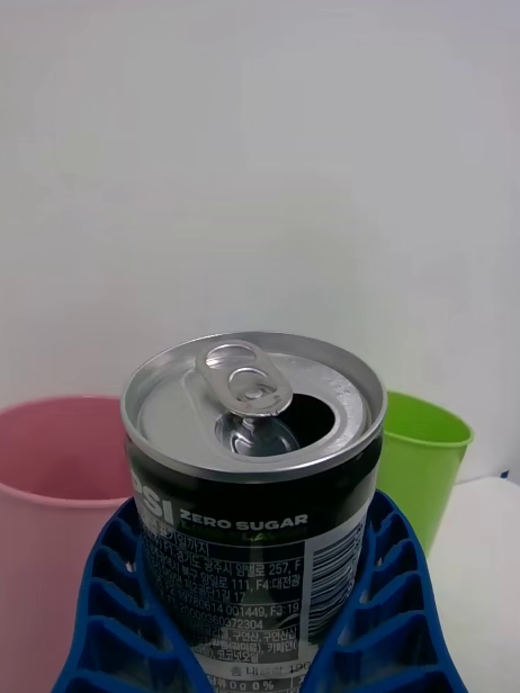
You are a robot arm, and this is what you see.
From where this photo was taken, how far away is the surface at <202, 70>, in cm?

38.4 cm

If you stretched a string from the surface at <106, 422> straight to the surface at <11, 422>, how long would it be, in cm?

7.6 cm

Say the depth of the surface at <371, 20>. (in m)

0.454 m

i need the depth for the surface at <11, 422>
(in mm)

345 mm

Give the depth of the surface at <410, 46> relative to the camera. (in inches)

19.1 in

